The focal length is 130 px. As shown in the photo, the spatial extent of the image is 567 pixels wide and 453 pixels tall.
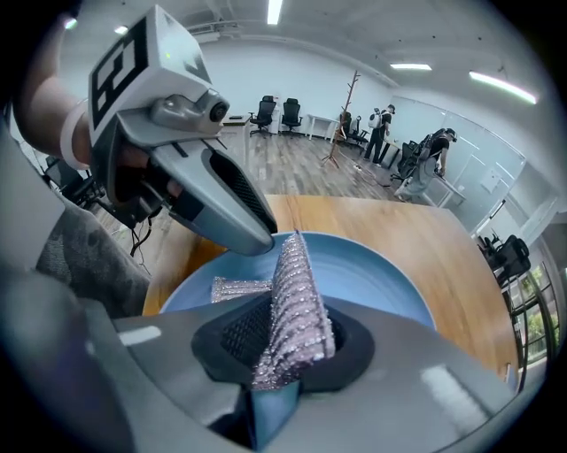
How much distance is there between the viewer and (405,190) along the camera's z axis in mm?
1907

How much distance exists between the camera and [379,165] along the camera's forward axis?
120.98 inches

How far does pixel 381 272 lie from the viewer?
126 mm

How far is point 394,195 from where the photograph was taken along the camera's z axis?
6.815 feet

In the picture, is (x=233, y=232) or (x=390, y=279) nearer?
(x=233, y=232)

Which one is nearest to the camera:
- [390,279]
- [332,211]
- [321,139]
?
[390,279]

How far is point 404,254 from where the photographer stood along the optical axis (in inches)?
6.82

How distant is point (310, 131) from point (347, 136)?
119.2 centimetres

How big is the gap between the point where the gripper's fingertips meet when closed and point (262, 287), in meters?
0.019

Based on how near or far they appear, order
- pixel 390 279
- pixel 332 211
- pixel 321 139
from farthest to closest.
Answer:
1. pixel 321 139
2. pixel 332 211
3. pixel 390 279

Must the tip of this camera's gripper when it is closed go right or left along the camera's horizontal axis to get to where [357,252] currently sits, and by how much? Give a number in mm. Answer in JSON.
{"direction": "right", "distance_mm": 88}

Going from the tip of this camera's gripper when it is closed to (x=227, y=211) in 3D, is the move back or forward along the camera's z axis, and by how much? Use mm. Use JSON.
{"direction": "back", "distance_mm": 30}

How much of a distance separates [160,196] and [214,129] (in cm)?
7.7

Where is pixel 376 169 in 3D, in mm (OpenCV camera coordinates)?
(2369, -1482, 2824)

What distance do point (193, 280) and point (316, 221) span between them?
0.555 ft

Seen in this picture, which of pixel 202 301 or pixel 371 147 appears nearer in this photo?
pixel 202 301

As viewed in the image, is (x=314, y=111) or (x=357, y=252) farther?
(x=314, y=111)

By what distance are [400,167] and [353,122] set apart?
2544 mm

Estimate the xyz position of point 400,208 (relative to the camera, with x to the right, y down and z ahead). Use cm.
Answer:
(29.0, -4.9, 26.9)

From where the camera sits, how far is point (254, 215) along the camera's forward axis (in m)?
0.102

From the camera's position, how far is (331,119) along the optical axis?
3.446 metres

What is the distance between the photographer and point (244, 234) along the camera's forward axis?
8.5 centimetres

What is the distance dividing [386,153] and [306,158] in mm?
2703

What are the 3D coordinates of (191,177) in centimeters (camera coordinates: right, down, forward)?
(-5.0, -2.8, 6.3)

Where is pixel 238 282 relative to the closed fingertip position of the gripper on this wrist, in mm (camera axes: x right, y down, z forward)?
(-36, 1, 16)

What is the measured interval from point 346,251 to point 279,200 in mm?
135

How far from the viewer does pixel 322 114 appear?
336.1cm
